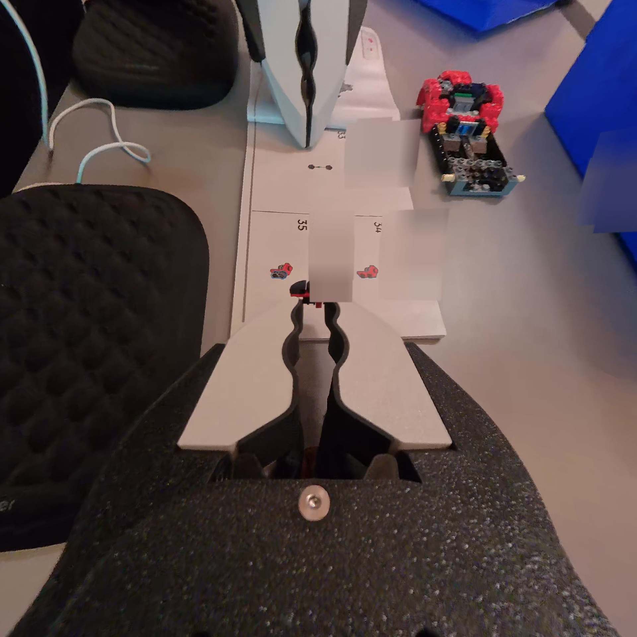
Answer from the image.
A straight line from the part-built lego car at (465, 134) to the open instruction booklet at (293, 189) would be 166 millimeters long.
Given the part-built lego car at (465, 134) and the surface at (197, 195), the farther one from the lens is the part-built lego car at (465, 134).
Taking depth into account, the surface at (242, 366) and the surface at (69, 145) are 239 millimeters apart.
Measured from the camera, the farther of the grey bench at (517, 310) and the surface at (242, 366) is the grey bench at (517, 310).
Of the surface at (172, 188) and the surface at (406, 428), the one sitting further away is the surface at (172, 188).
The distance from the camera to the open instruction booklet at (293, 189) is 199 millimeters.
